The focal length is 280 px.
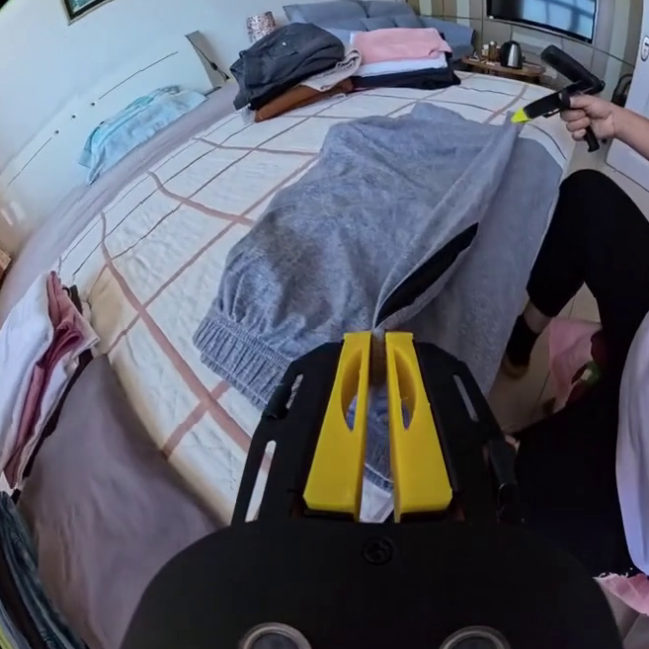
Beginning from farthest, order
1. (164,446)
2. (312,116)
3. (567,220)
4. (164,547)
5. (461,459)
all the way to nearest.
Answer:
(312,116) > (567,220) > (164,446) > (164,547) > (461,459)

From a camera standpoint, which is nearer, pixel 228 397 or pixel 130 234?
pixel 228 397

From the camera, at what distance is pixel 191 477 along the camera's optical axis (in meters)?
0.220

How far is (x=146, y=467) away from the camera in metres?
0.208

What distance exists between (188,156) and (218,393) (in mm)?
785

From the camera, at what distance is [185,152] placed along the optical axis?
74.3 centimetres

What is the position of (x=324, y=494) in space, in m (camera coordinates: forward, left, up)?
(0.062, 0.001, -0.042)

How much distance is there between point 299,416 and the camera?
0.270 feet

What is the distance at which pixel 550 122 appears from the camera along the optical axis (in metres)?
0.431

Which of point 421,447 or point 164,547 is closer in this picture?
point 421,447

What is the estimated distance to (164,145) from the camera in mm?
931

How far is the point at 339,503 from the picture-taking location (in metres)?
0.059

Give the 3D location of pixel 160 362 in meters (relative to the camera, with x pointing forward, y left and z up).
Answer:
(0.295, 0.192, -0.041)

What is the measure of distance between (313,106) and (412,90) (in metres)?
0.294

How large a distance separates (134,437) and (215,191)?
1.467ft

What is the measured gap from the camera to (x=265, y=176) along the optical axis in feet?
1.519

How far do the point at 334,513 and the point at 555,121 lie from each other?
90.6cm

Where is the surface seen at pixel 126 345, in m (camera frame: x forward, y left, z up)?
(0.333, 0.273, -0.025)

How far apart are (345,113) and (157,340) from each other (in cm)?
65.6

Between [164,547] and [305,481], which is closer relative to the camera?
[305,481]

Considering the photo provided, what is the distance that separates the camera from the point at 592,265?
36.9 cm

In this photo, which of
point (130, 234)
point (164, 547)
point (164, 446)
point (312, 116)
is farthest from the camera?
point (312, 116)

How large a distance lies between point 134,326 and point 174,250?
0.460ft
